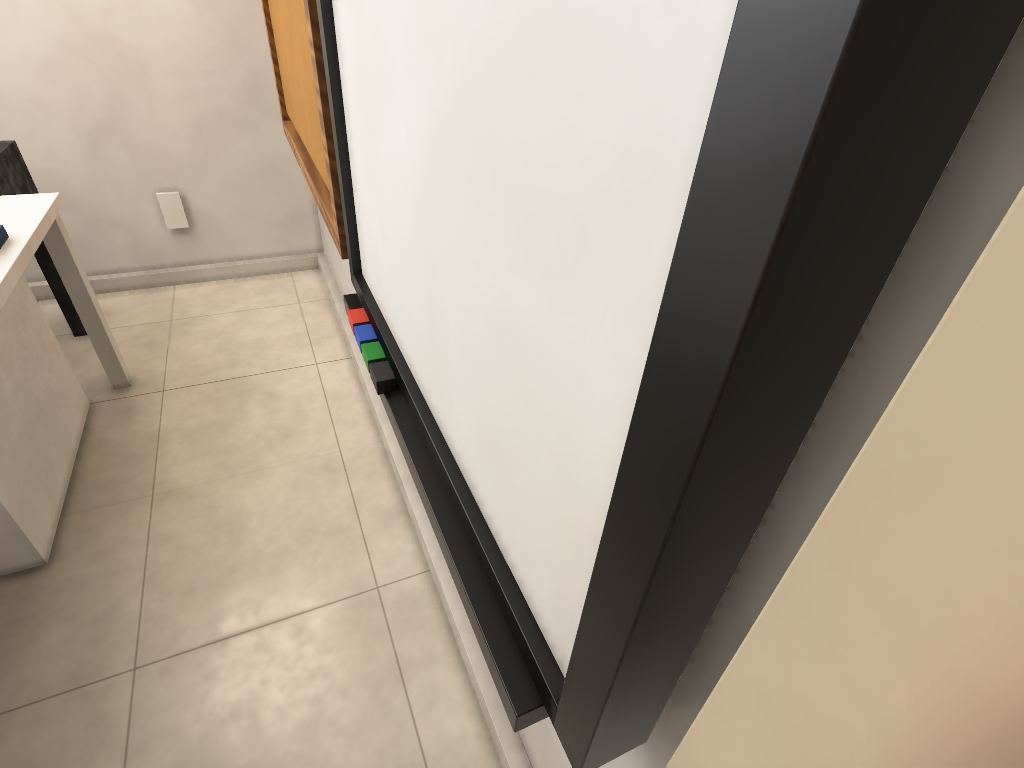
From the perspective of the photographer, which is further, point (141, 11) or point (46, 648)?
point (141, 11)

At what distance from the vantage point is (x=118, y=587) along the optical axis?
1.491 m

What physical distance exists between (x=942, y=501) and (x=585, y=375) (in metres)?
0.223

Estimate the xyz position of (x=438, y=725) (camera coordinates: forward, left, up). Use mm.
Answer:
(1265, 174, -807)

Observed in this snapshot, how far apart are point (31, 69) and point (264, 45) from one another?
93.6 cm

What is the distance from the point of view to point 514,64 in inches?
14.92

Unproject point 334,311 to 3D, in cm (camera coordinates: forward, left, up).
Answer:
(278.8, 92.4, 37.7)

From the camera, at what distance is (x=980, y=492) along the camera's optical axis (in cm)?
16.4

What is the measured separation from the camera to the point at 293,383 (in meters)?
2.279

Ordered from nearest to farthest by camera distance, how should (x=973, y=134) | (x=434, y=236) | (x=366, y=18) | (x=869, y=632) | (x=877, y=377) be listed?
(x=869, y=632) → (x=973, y=134) → (x=877, y=377) → (x=434, y=236) → (x=366, y=18)

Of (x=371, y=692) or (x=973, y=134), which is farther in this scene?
(x=371, y=692)

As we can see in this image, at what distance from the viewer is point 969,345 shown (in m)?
0.159

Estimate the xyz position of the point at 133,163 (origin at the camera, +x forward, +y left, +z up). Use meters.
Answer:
(2.571, 1.818, 1.059)

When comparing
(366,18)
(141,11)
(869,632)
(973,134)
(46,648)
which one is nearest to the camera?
(869,632)

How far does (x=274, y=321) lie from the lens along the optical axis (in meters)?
2.671

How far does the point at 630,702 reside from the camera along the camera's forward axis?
0.430m

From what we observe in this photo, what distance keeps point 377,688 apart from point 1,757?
2.603 ft

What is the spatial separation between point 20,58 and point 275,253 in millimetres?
1246

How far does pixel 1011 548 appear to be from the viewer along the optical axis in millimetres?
160

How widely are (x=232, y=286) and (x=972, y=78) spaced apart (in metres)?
3.259

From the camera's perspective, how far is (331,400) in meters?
2.204

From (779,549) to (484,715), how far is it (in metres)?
1.145

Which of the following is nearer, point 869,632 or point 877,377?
point 869,632
